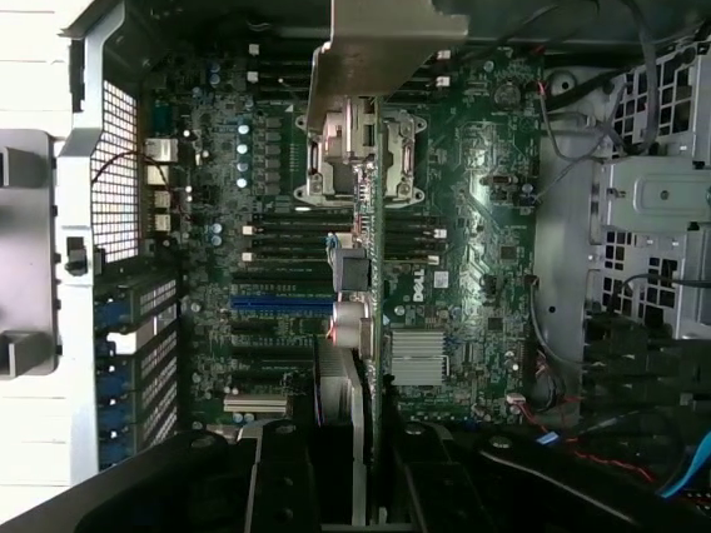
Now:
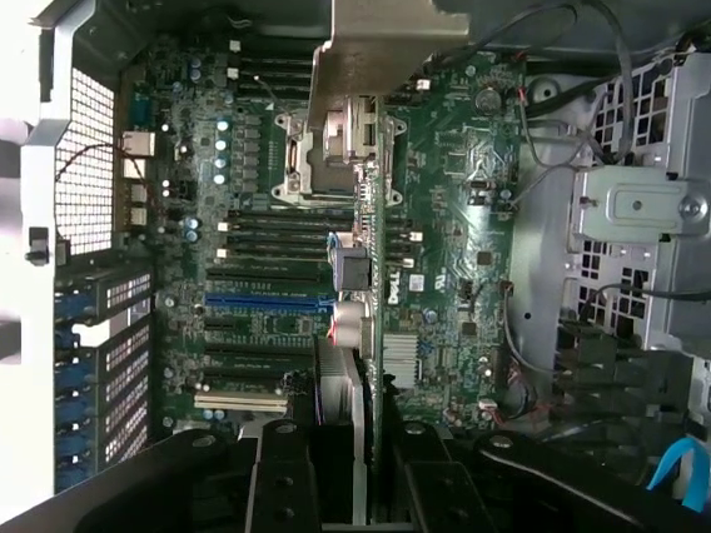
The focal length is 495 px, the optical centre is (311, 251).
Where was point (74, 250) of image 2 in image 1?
[107, 259]
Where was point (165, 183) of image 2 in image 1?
[188, 188]
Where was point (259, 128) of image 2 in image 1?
[280, 130]
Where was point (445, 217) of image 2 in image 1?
[467, 213]
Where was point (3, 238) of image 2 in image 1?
[26, 249]
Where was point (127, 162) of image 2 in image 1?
[151, 168]
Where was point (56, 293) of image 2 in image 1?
[95, 302]
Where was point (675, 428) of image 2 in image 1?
[710, 416]
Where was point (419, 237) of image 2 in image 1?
[444, 233]
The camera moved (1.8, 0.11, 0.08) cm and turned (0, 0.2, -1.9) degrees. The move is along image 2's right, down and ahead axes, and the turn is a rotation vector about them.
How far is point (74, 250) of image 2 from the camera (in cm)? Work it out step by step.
Match in image 1: (107, 259)
Lens distortion: small
With the camera's turn undone = (107, 259) rotated by (0, -0.2, 1.9) degrees = (105, 252)
Shift in x = 105 - 74 = 31 px
Pixels from centre = 105 - 311 = -206 px
Depth = (focal length * move right - pixels from centre * move ahead) / shift = (495 * 1.8 - (-206) * 0.08) / 31 = (891 - (-16.48)) / 31 = 907.48 / 31 = 29.3 cm
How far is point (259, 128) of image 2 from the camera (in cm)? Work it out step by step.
Match in image 1: (280, 130)
Lens distortion: small
With the camera's turn undone = (280, 130) rotated by (0, -0.2, 1.9) degrees = (282, 129)
Shift in x = 282 - 259 = 23 px
Pixels from centre = 282 - 311 = -29 px
Depth = (focal length * move right - pixels from centre * move ahead) / shift = (495 * 1.8 - (-29) * 0.08) / 23 = (891 - (-2.32)) / 23 = 893.32 / 23 = 38.8 cm
